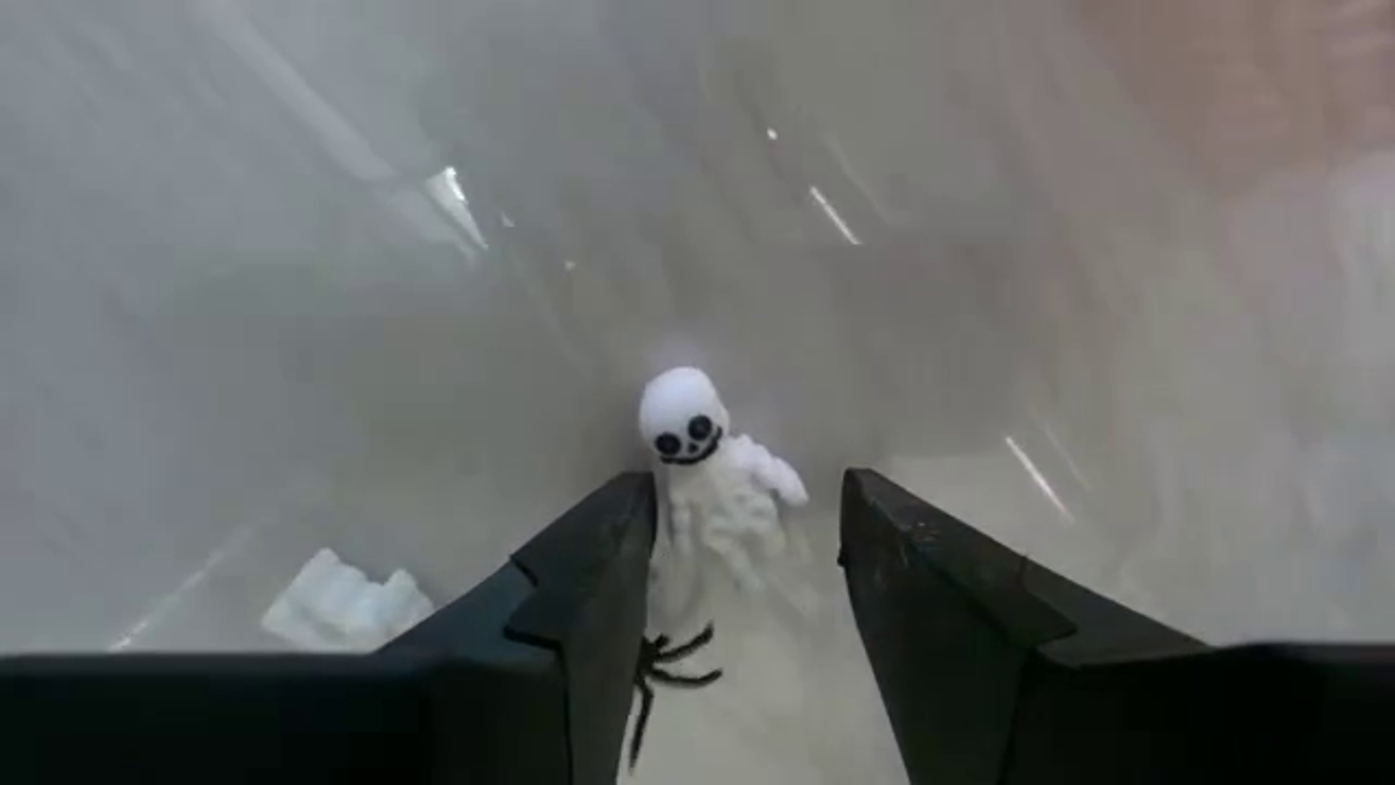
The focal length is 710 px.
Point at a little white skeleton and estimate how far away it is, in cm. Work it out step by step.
Position in the image: (729, 480)
Opposite edges: (669, 519), (752, 441)
Span in pixels = √((752 - 669)² + (519 - 441)²) = 114 px
Physical span ≈ 1.7 cm
Depth = focal length · physical span / span in pixels = 710 · 1.7 / 114 = 10.6 cm
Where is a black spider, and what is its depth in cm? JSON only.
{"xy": [657, 655], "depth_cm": 11.8}
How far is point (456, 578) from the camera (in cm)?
10.7
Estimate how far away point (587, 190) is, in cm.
9.0
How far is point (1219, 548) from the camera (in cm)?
11.9
